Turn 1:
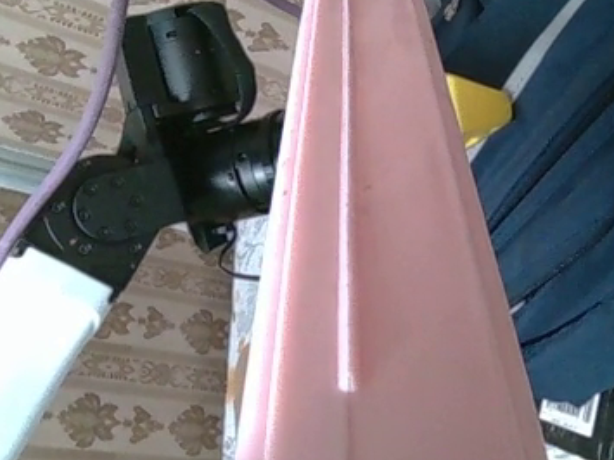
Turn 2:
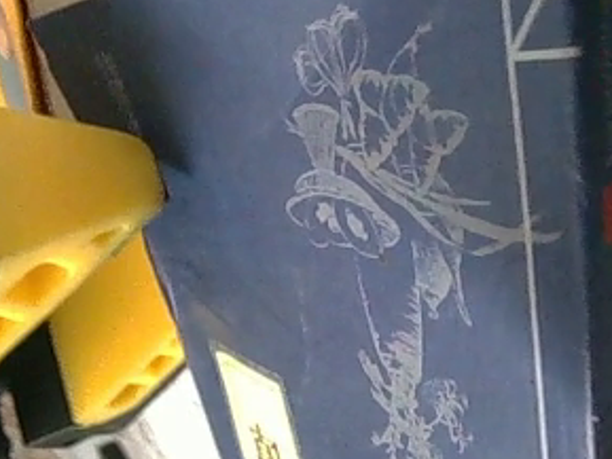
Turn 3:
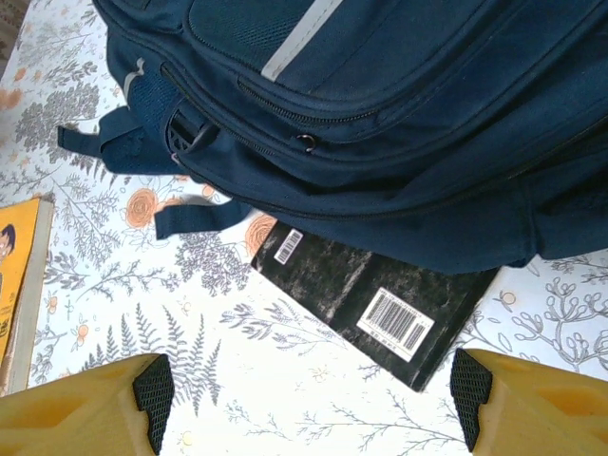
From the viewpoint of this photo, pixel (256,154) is 22.3 centimetres away.
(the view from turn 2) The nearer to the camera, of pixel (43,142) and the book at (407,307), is the book at (407,307).
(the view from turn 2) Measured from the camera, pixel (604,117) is 7.4 centimetres away.
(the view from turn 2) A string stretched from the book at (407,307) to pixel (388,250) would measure 0.8 centimetres.
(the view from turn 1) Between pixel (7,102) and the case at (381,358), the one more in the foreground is the case at (381,358).
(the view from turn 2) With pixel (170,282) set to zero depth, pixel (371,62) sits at -9.1 centimetres.
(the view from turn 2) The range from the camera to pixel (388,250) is 10.6 centimetres.
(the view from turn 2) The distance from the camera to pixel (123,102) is 17.0 centimetres.
